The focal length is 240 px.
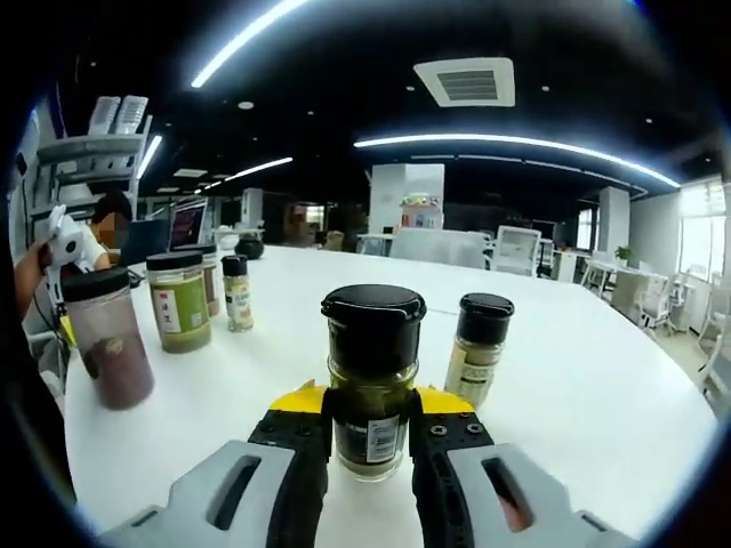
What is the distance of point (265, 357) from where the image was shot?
0.26 meters

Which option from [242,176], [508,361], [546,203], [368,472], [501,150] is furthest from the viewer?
[242,176]

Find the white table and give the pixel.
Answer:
[594,377]

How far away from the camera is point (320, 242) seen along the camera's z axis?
5650mm

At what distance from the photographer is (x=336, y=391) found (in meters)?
0.09

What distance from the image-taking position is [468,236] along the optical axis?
105.5 cm

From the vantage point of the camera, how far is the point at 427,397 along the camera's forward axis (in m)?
0.09

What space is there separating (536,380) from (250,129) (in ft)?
14.92

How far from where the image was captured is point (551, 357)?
0.831 ft

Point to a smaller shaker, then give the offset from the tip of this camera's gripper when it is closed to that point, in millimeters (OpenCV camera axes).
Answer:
[479,346], offset (62, -7, 18)

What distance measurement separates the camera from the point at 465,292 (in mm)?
578

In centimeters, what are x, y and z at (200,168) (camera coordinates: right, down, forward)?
(-389.4, -244.8, 409.2)

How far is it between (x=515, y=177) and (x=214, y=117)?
5806 millimetres

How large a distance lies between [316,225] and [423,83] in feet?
13.51

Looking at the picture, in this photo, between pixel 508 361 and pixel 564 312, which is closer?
pixel 508 361

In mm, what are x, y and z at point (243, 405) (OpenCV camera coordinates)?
(-115, 119, 173)

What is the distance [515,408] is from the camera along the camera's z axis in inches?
6.92

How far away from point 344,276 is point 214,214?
6.07 metres

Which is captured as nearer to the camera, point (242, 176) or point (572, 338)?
point (572, 338)
